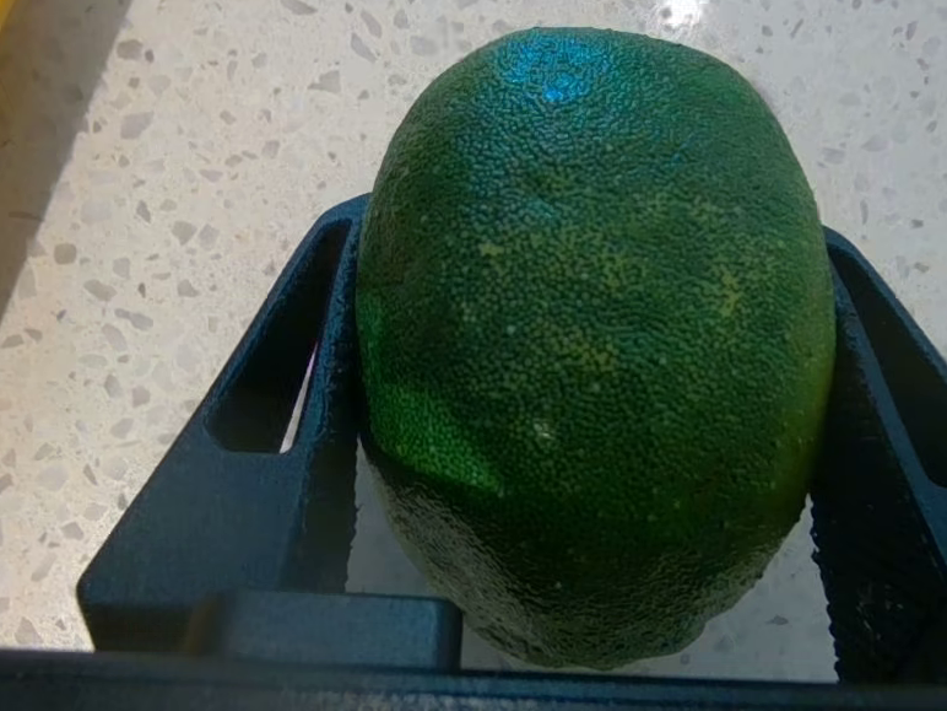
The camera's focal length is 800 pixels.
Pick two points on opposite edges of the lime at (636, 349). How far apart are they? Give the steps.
Real size ≈ 5.5 cm
Edges: (360, 349), (834, 349)
Size in pixels = 834 − 360 = 474 px
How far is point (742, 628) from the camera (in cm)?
15.0
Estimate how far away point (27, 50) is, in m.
0.143
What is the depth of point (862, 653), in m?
0.084
